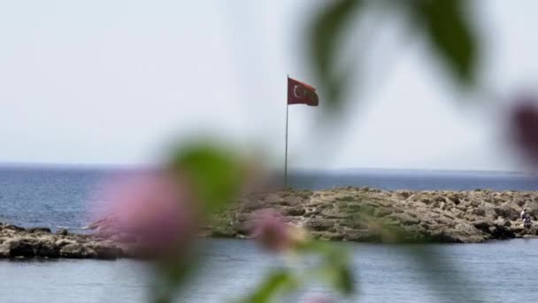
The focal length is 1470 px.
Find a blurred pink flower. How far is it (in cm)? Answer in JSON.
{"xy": [153, 212], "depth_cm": 77.3}
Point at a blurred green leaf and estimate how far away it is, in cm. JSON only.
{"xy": [211, 173], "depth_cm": 81.3}
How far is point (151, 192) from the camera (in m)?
0.775
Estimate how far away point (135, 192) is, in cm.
77.7
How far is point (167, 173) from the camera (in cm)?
80.0
